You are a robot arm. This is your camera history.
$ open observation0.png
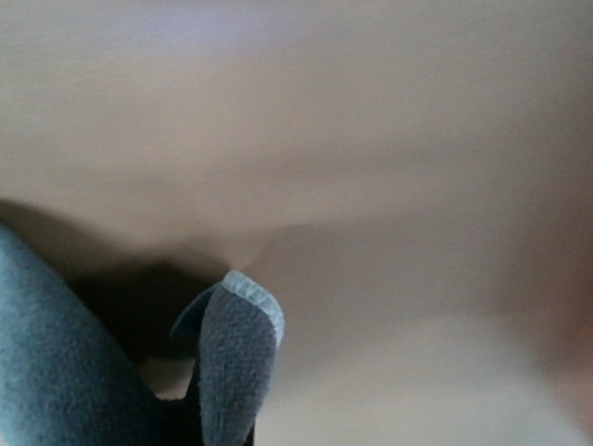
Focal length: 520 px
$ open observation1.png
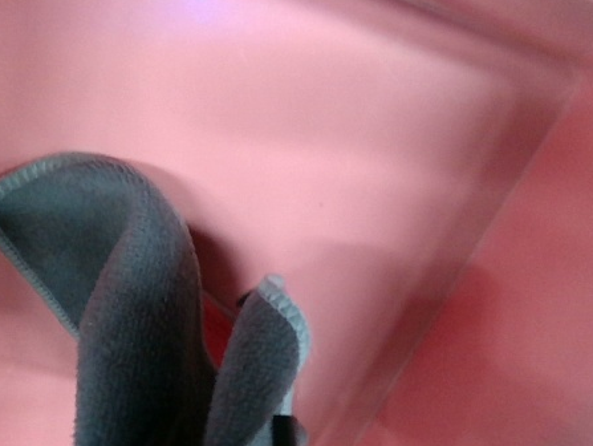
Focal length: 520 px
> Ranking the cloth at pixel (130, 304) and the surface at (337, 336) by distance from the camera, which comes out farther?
surface at (337, 336)
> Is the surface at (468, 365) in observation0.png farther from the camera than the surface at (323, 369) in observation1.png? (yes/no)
no
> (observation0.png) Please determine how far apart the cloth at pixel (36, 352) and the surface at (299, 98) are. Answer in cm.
10.8
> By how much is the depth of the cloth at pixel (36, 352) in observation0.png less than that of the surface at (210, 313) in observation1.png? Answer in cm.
7.9
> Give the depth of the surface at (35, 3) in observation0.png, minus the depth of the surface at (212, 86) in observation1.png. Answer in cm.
-6.1
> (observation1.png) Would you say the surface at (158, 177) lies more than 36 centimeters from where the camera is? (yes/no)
no
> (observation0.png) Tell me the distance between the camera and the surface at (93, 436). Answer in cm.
13.9
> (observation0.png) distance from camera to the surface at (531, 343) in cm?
22.0
